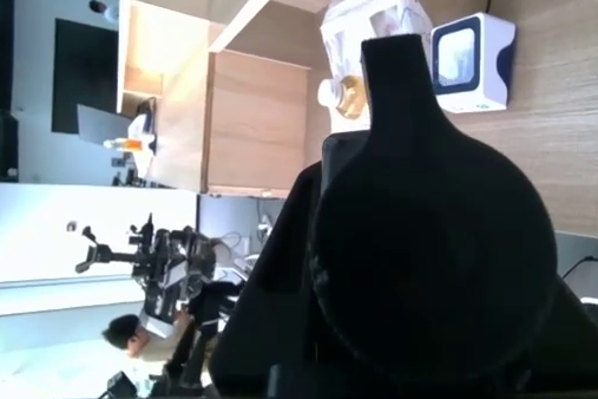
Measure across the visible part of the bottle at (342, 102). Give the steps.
Physical size ≈ 5.3 cm
Opposite edges: (342, 79), (342, 115)
Size in the image = 115 − 79 = 36 px
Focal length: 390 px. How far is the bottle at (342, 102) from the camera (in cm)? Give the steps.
Distance = focal length × physical size / size in the image = 390 × 5.3 / 36 = 57.4 cm
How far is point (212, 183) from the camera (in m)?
0.917
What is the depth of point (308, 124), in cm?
100.8
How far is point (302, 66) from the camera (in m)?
0.986
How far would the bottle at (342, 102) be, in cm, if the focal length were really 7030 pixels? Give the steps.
Distance = focal length × physical size / size in the image = 7030 × 5.3 / 36 = 1035.0 cm
